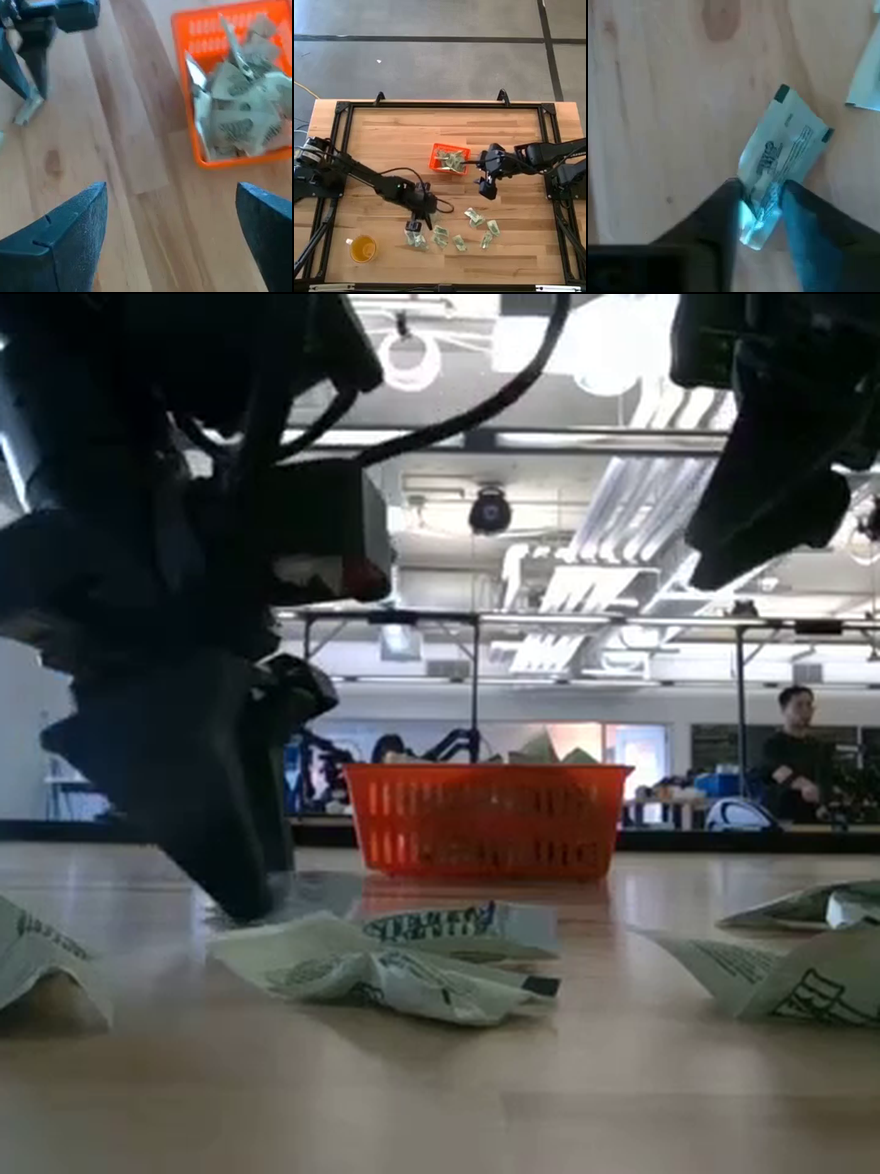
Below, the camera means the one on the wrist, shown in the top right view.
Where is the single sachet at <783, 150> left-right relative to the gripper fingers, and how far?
right: 0.3 inches
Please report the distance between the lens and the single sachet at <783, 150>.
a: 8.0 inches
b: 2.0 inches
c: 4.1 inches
c: 4.1 inches
